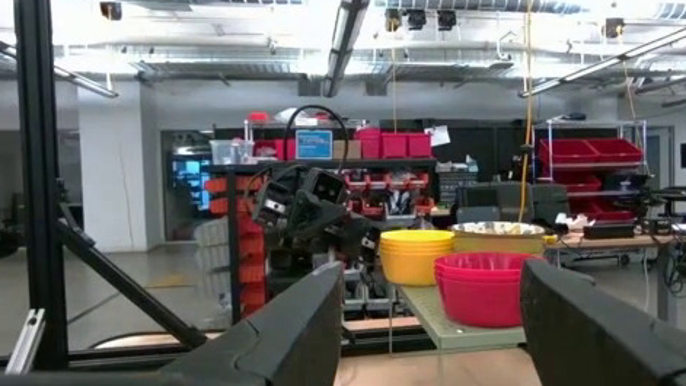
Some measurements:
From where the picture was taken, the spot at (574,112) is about 16 ft away.
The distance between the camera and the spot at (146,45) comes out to 15 ft.
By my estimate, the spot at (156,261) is 16 ft from the camera.
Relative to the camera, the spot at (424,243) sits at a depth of 2 ft.
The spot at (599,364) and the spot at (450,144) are 16 ft apart.
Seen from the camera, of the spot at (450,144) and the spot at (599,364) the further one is the spot at (450,144).
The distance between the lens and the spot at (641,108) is 16 ft.
